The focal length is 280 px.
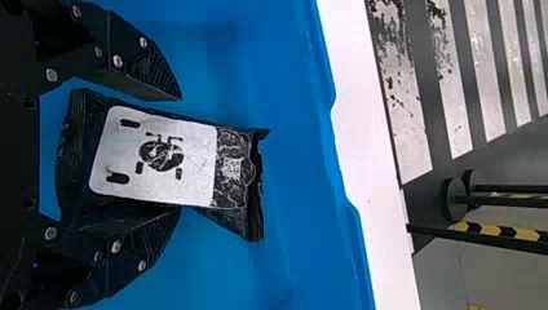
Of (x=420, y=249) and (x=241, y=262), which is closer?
(x=241, y=262)

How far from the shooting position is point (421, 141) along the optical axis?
1.905 metres

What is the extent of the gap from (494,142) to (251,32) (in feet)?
10.667

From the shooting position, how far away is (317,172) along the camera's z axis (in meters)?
0.222

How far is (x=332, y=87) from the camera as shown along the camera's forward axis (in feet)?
0.689

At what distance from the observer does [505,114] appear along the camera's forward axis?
2927mm

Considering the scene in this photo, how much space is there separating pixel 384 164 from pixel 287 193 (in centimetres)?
18.4

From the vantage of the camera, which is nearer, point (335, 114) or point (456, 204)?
point (335, 114)

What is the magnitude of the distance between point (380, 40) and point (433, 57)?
2.172 ft

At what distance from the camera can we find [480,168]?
8.012 feet

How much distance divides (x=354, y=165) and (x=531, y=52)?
4.891 metres

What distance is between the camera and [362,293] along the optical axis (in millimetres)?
224

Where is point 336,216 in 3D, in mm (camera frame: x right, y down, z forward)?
(49, 49, 221)

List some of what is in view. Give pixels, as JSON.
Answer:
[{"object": "white-labelled black packet", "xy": [155, 158]}]

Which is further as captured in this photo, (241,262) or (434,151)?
(434,151)

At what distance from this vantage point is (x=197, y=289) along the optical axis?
0.227m

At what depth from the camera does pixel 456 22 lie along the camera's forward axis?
7.813ft

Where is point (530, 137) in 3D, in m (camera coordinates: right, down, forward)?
(3.110, -0.200, 3.364)
